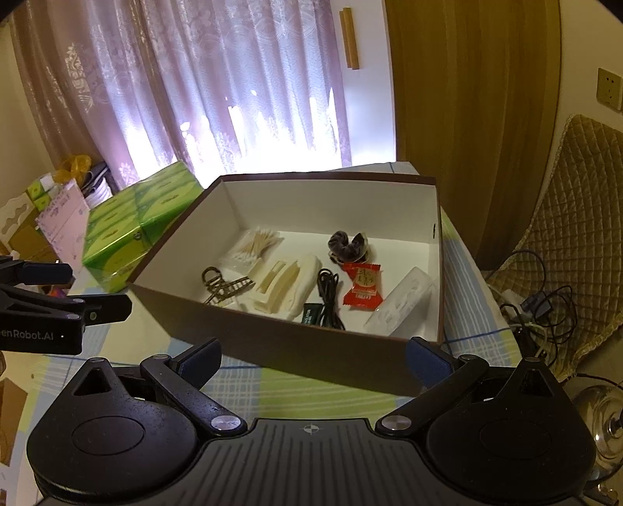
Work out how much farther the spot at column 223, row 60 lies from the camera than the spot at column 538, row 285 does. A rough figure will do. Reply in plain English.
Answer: With the spot at column 538, row 285 set to zero depth, the spot at column 223, row 60 sits at 439 millimetres.
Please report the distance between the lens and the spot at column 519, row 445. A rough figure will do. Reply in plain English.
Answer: Along the camera's viewing axis, the spot at column 519, row 445 is 40 millimetres out.
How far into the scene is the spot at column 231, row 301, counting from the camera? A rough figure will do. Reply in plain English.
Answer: The camera is separated from the spot at column 231, row 301 by 402 millimetres.
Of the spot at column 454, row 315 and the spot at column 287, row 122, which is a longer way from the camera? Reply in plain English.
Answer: Between the spot at column 454, row 315 and the spot at column 287, row 122, the one lying at greater depth is the spot at column 287, row 122.
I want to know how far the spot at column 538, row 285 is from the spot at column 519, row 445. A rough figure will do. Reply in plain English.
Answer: In the real scene, the spot at column 538, row 285 and the spot at column 519, row 445 are separated by 860 millimetres, point to point.
